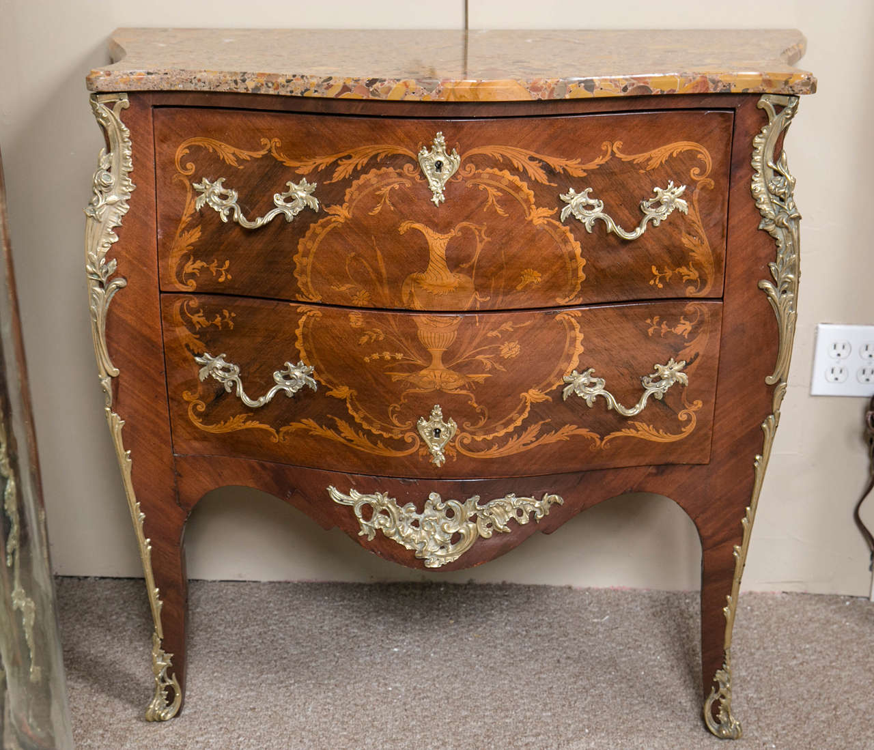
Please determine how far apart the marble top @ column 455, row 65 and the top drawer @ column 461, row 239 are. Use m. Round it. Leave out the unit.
0.2

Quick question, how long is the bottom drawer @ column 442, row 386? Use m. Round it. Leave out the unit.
0.7

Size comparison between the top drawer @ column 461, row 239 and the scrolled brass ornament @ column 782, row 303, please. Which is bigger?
scrolled brass ornament

